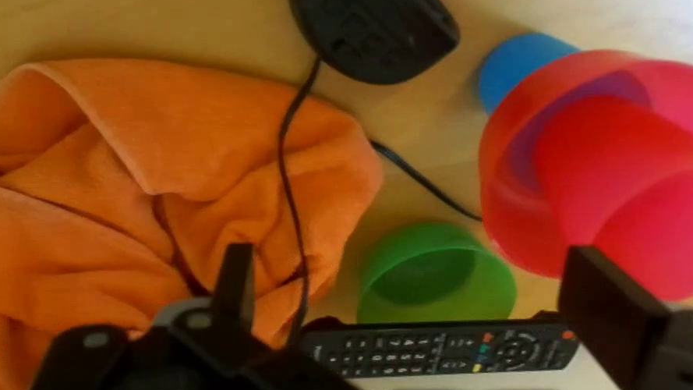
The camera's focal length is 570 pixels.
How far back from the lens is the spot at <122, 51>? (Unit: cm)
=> ~34 centimetres
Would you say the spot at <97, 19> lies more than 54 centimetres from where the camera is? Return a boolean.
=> False
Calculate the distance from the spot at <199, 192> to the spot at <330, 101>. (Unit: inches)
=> ~4 inches
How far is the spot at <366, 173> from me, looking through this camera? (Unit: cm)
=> ~37 centimetres
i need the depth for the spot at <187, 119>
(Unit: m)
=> ~0.34 metres
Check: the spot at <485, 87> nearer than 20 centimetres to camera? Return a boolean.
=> False
